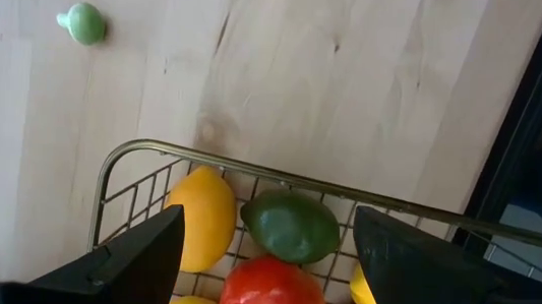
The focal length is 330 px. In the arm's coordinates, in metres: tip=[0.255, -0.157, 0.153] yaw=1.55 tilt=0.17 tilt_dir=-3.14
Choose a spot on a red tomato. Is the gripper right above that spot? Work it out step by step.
Red tomato: at (272, 297)
Spot straight below the gripper: (242, 150)
Gap right in the picture ~ 0.019 m
Gap up in the picture ~ -0.098 m
Picture right, in the arm's axes = (cos(yaw), sin(yaw)) = (cos(1.55), sin(1.55)) = (0.021, 1.000)
Picture up, in the arm's axes = (-sin(yaw), cos(yaw)) = (-1.000, 0.021)
Move = gap right * picture right + gap up * picture up = 0.019 * (0.021, 1.000) + (-0.098) * (-1.000, 0.021) = (0.098, 0.017) m
New position = tip + move = (0.255, -0.157) + (0.098, 0.017) = (0.353, -0.140) m
Distance to move = sqrt(0.098**2 + 0.017**2) = 0.099 m
Lined up (within 0.02 m)? 0.099 >= 0.02, so no
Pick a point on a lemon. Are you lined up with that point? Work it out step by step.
Lemon: at (200, 221)
Spot straight below the gripper: (242, 150)
Gap right in the picture ~ -0.031 m
Gap up in the picture ~ -0.042 m
Picture right, in the arm's axes = (cos(yaw), sin(yaw)) = (cos(1.55), sin(1.55)) = (0.021, 1.000)
Picture up, in the arm's axes = (-sin(yaw), cos(yaw)) = (-1.000, 0.021)
Move = gap right * picture right + gap up * picture up = -0.031 * (0.021, 1.000) + (-0.042) * (-1.000, 0.021) = (0.041, -0.032) m
New position = tip + move = (0.255, -0.157) + (0.041, -0.032) = (0.296, -0.189) m
Distance to move = sqrt(0.041**2 + (-0.032)**2) = 0.052 m
Lined up (within 0.02 m)? 0.052 >= 0.02, so no
